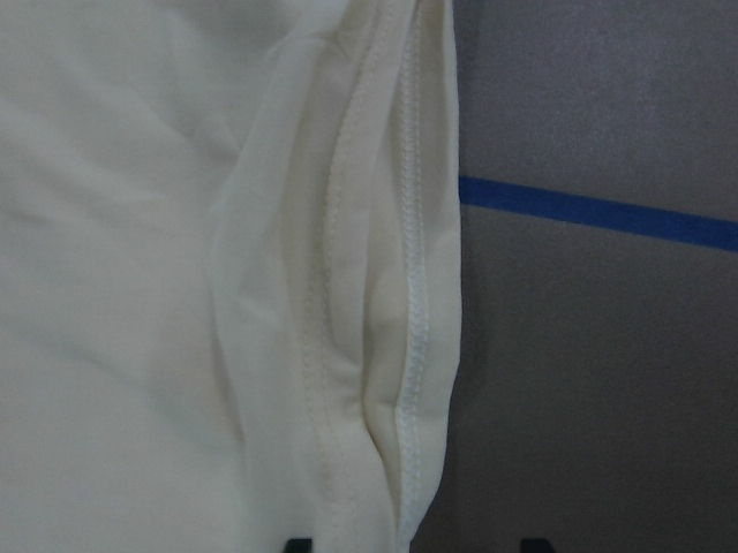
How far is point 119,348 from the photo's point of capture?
0.190m

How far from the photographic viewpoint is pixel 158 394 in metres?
0.186

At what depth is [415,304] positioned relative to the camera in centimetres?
18.1

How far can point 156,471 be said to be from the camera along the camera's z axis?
18.4 cm

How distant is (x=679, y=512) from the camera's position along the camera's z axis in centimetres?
17.6

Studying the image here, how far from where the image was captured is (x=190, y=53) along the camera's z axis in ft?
0.658

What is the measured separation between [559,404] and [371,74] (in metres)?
0.134

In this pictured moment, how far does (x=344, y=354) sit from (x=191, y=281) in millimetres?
61

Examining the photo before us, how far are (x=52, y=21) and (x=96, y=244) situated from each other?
0.091 m

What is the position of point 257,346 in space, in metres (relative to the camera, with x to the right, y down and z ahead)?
(-0.038, 0.024, 0.180)

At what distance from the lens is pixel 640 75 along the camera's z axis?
193mm

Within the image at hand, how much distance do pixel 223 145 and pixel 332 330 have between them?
0.079m

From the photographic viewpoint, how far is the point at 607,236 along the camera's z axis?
0.616 feet

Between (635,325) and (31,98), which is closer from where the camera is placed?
(635,325)

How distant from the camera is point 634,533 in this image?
0.578ft

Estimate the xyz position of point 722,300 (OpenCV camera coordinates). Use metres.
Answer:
(0.120, 0.009, 0.182)

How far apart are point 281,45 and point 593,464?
0.608 feet

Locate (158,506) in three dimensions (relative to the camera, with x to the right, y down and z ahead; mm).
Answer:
(-73, 80, 182)

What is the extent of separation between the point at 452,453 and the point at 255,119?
138 millimetres
